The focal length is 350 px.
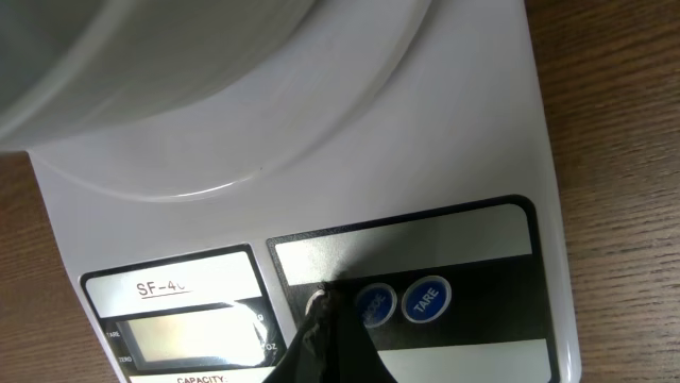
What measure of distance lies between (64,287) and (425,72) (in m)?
0.17

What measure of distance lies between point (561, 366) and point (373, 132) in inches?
3.01

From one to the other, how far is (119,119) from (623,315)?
0.15 m

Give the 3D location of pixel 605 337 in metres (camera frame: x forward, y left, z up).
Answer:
(0.098, -0.076, -0.042)

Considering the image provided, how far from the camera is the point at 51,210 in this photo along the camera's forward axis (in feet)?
0.38

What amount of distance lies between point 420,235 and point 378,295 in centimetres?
2.1

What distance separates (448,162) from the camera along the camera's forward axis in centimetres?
8.1

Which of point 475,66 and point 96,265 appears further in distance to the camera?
point 96,265

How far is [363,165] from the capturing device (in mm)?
85

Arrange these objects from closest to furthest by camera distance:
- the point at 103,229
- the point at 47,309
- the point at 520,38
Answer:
the point at 520,38
the point at 103,229
the point at 47,309

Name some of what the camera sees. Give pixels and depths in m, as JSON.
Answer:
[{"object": "display", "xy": [186, 335], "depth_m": 0.114}, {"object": "white scale", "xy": [457, 159], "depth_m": 0.081}]

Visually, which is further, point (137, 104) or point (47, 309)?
point (47, 309)

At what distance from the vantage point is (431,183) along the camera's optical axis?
83 millimetres

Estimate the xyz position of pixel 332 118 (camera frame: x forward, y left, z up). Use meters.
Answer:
(0.083, 0.002, 0.018)

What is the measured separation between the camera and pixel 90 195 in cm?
10.9

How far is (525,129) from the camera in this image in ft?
0.25

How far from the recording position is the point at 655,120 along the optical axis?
0.289 feet

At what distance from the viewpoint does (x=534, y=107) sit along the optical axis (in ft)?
0.25
